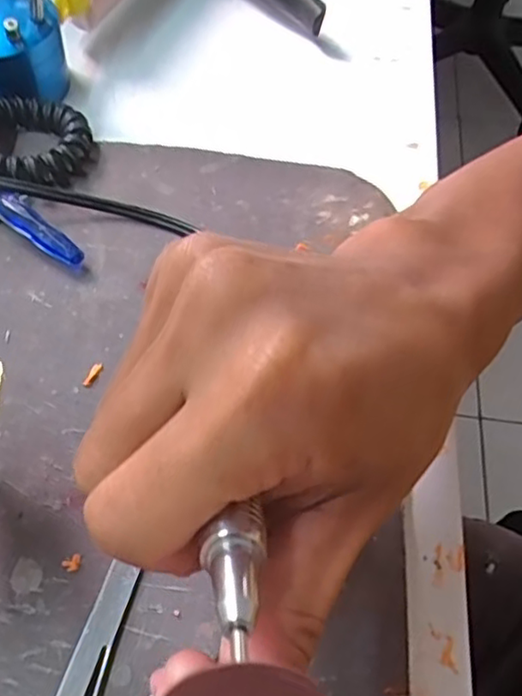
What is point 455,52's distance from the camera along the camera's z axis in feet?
5.091

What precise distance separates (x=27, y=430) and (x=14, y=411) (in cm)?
1.0

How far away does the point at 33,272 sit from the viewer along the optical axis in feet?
0.893

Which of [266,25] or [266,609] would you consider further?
[266,25]

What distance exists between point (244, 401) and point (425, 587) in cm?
13.6

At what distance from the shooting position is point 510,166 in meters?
0.270

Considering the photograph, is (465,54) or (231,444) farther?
(465,54)

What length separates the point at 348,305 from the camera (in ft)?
0.478

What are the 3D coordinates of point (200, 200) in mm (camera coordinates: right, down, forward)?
(-29, -69, 305)

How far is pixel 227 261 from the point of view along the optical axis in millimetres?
134

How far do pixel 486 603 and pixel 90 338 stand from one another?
1.196ft

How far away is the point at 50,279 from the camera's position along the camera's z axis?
0.271 metres

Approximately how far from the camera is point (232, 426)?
4.70 inches

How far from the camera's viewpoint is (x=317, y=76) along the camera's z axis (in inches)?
15.36

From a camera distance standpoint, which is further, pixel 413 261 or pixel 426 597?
pixel 426 597

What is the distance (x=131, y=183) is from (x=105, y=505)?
212mm

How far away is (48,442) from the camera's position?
231 millimetres

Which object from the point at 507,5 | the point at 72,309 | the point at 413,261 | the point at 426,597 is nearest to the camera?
the point at 413,261

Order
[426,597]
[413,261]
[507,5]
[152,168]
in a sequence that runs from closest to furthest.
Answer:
[413,261]
[426,597]
[152,168]
[507,5]

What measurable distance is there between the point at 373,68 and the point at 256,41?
0.075 meters

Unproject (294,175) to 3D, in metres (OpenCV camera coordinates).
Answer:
(0.015, -0.082, 0.315)

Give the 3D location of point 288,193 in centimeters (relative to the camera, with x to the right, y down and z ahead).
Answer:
(1.2, -7.2, 30.9)

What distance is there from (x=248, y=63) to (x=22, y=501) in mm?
308
